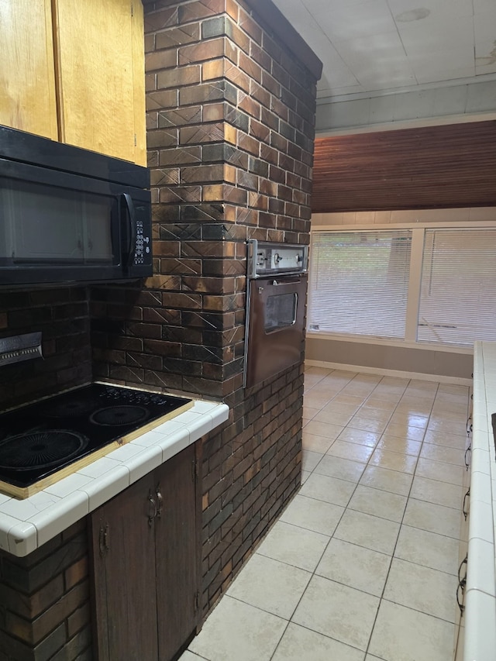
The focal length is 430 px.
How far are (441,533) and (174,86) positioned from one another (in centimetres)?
253

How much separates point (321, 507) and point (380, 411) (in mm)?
1908

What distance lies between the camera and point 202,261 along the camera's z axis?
5.33ft

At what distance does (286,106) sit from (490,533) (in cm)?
186

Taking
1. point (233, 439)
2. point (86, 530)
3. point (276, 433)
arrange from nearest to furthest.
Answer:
point (86, 530) < point (233, 439) < point (276, 433)

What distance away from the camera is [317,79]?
233 cm

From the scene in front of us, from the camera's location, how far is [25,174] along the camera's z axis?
1.12 m

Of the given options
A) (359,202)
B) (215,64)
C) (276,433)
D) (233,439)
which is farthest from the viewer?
(359,202)

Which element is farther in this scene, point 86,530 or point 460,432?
point 460,432

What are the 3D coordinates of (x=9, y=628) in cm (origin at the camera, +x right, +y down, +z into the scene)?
(-56, 70, 103)

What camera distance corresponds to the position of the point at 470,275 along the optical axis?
196 inches

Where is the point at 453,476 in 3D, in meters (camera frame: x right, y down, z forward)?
(1.42, 1.01, 3.00)

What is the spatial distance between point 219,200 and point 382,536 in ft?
6.39

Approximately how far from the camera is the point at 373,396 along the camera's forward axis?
474 centimetres

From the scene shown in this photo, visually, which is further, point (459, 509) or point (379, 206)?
point (379, 206)

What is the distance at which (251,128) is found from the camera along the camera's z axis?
1715 millimetres

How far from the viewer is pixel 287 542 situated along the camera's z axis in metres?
2.27

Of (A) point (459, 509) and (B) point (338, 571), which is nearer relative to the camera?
(B) point (338, 571)

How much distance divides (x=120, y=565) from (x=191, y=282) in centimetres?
96

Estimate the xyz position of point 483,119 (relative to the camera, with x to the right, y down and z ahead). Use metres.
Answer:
(1.47, -1.31, 2.71)

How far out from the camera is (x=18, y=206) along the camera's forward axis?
3.68 ft

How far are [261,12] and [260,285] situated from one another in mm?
1056

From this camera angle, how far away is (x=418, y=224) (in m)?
5.08
